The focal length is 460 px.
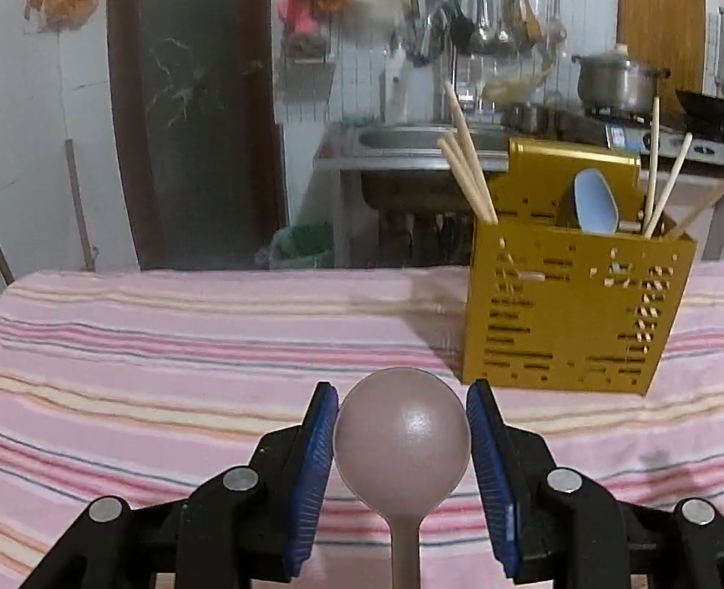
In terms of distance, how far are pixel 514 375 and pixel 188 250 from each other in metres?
1.646

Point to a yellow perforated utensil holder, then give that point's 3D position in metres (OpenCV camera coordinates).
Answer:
(575, 304), at (0.139, 0.007, 0.277)

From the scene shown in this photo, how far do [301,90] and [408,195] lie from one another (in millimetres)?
636

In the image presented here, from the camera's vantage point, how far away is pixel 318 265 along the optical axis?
1.291 meters

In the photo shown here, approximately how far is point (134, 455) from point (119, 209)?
1.642 metres

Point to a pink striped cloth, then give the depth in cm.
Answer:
(179,375), 33.3 cm

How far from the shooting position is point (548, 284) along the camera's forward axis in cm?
27.4

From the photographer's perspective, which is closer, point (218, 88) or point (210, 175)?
point (218, 88)

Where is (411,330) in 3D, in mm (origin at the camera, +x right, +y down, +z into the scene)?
(41, 30, 382)

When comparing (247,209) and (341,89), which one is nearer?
(341,89)

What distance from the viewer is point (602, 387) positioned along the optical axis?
11.96 inches

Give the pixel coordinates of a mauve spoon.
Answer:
(403, 434)

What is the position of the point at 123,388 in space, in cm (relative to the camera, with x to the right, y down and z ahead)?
(-18.7, 7.3, 31.7)

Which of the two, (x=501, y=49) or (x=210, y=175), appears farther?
(x=210, y=175)

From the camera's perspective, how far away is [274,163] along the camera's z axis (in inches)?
61.09

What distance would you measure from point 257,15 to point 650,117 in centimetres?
128.8

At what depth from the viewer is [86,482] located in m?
0.236

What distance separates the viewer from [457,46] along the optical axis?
3.988 ft

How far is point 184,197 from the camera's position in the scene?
1.622 m

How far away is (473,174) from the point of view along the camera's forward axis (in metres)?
0.246
